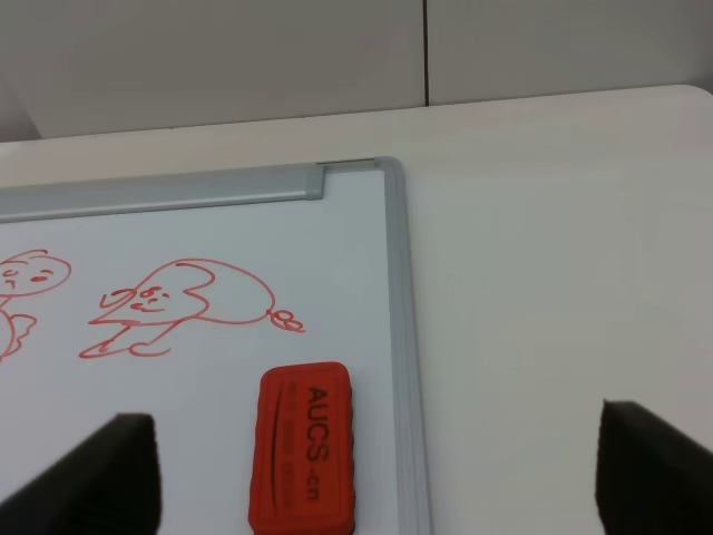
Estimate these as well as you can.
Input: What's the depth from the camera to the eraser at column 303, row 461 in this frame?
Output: Roughly 14.9 inches
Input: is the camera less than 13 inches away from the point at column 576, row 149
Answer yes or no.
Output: No
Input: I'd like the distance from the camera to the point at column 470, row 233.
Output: Roughly 20.6 inches
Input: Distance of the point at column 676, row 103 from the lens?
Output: Roughly 24.1 inches
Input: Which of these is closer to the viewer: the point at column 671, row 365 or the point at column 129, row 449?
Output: The point at column 129, row 449
